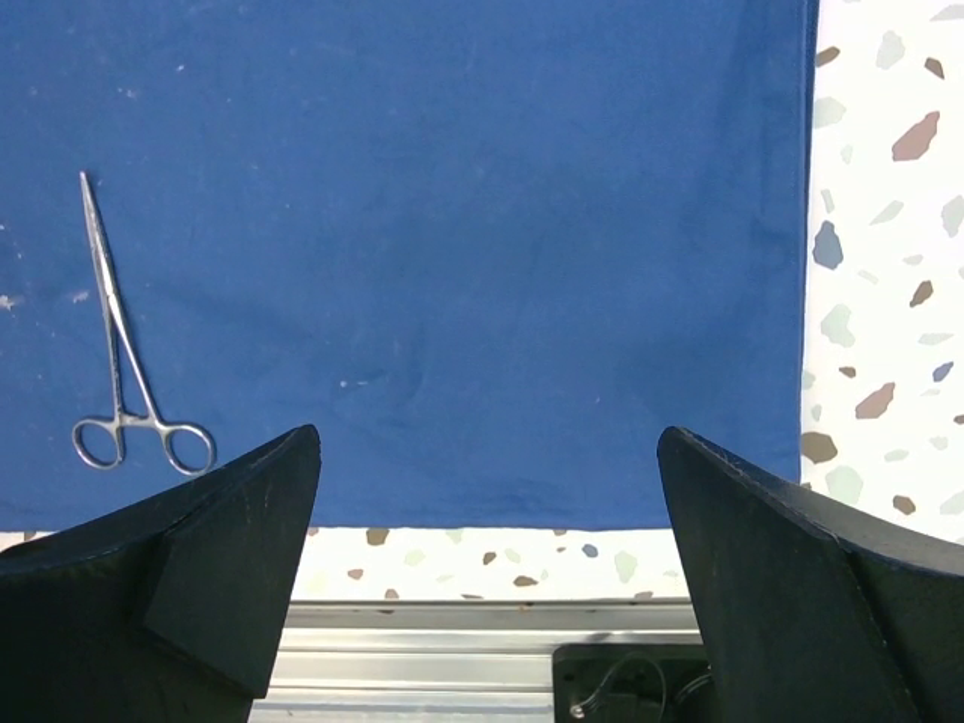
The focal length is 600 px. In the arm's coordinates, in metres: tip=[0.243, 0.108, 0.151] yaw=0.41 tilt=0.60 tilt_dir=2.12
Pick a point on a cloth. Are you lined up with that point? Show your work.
Cloth: pixel (484, 241)
Going straight down, the gripper lands at: (519, 328)
Gap right in the image: about -0.015 m
Gap up in the image: about 0.040 m
Image right, in the arm's axes = (cos(yaw), sin(yaw)) = (cos(0.41), sin(0.41)) = (0.917, 0.399)
Image up, in the arm's axes = (-sin(yaw), cos(yaw)) = (-0.399, 0.917)
Move = gap right * image right + gap up * image up = -0.015 * (0.917, 0.399) + 0.040 * (-0.399, 0.917) = (-0.030, 0.031) m
Target = tip + move = (0.243, 0.108) + (-0.030, 0.031) = (0.213, 0.139) m
Distance to move = sqrt((-0.030)^2 + 0.031^2) = 0.043 m
Lined up (within 0.02 m)? 0.043 >= 0.02, so no
